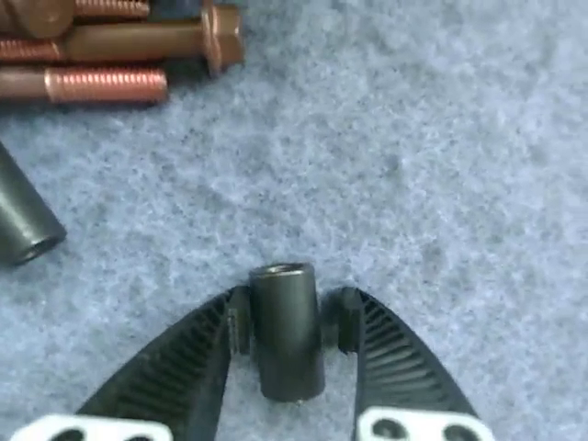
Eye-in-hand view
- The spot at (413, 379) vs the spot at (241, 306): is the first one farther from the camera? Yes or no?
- no
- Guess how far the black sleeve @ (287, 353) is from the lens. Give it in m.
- 0.108 metres
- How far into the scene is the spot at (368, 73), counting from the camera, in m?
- 0.125 metres
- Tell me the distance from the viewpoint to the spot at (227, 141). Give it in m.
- 0.123 metres
